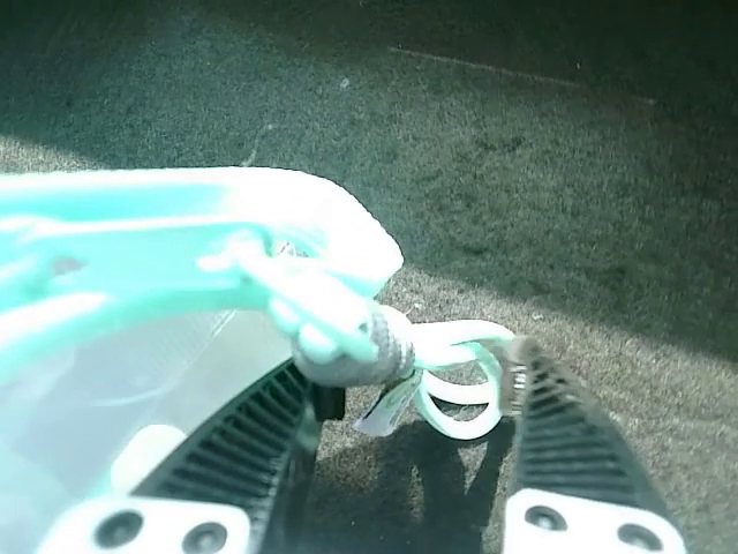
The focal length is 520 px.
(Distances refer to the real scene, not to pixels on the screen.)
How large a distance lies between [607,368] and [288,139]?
168 millimetres

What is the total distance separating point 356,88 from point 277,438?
192 millimetres

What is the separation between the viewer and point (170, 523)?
7.2cm

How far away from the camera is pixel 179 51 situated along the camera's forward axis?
28.0 centimetres

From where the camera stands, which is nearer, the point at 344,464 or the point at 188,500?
the point at 188,500

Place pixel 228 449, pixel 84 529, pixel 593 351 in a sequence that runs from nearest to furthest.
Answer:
pixel 84 529 → pixel 228 449 → pixel 593 351

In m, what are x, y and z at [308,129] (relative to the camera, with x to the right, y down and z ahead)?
(-0.026, -0.066, 0.248)

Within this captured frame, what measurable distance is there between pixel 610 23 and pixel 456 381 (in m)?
0.170

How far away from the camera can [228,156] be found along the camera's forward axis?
0.254 meters

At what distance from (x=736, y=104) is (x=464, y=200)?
0.113m

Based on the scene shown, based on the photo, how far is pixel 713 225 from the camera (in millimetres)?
197

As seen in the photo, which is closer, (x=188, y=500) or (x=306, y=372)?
(x=188, y=500)

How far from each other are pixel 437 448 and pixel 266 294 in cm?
11.9

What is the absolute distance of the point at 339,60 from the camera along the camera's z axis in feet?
0.840

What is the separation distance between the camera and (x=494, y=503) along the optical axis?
185 mm

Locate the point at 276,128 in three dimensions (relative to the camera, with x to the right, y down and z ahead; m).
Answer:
(-0.042, -0.068, 0.253)

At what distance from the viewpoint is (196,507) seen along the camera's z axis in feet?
0.248

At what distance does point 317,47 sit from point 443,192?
0.338ft

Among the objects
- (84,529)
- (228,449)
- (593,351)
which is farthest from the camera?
(593,351)

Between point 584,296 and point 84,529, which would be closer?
point 84,529

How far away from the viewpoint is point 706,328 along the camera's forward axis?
187mm

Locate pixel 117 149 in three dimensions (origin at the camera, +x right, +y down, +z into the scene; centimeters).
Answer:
(-12.6, -6.1, 26.9)

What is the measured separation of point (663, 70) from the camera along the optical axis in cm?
21.9
